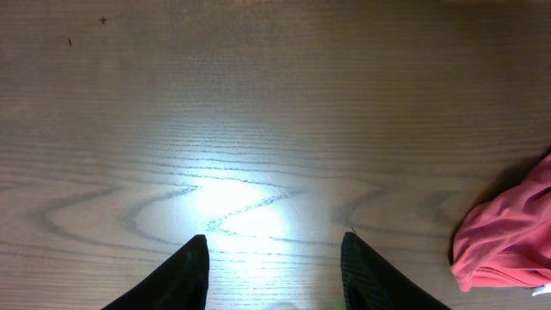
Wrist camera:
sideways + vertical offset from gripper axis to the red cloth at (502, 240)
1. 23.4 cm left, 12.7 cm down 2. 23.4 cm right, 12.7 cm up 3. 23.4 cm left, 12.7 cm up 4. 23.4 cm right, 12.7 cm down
4. 23.4 cm right, 12.7 cm down
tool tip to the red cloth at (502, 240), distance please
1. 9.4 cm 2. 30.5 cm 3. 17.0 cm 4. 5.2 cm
2. 30.5 cm
